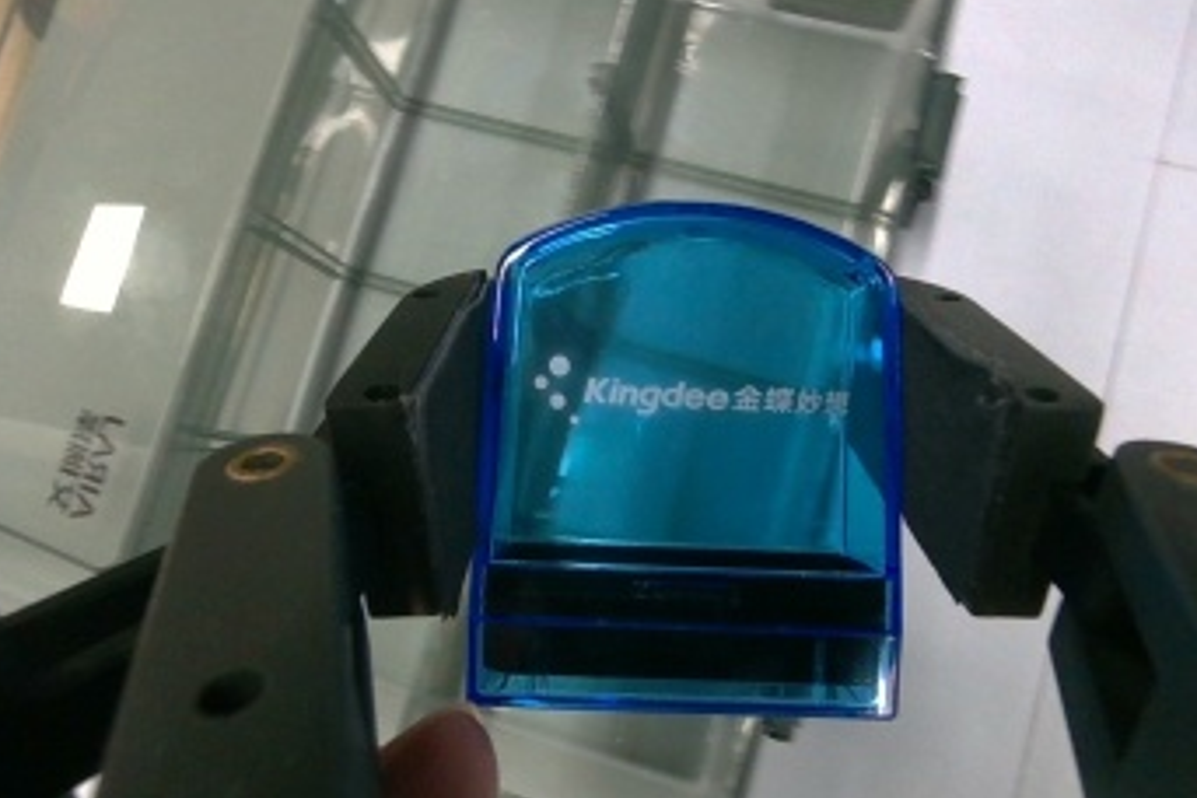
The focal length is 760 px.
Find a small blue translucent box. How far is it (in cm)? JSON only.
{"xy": [684, 589], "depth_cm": 8.2}
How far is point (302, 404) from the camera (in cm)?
19.7
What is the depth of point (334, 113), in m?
0.206
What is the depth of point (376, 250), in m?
0.201
